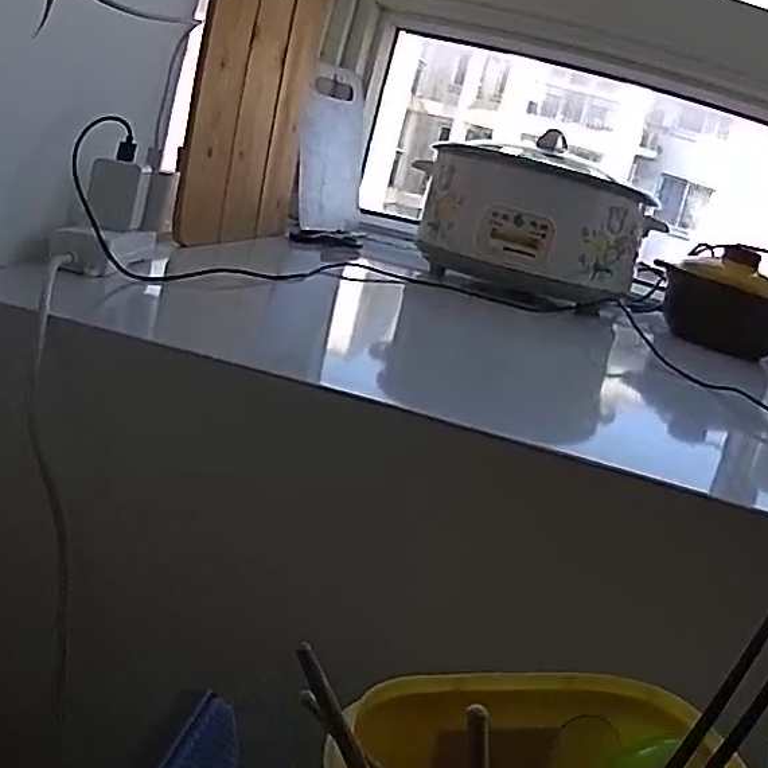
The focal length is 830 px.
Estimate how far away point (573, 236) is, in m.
0.821
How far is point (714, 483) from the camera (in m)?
0.429
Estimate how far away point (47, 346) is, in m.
0.426
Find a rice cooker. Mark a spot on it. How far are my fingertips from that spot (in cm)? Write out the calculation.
Where the fingertips would meet: at (491, 703), depth ≈ 13.1 cm
Rice cooker: at (533, 218), depth ≈ 81.0 cm
Ahead = object depth − fingertip depth = 81.0 − 13.1 = 67.9 cm
Right of the fingertips ≈ 4.1 cm
Down from the fingertips ≈ -30.7 cm
Total distance = √(ahead² + right² + down²) = √(67.9² + 4.1² + (-30.7)²) = 74.6 cm
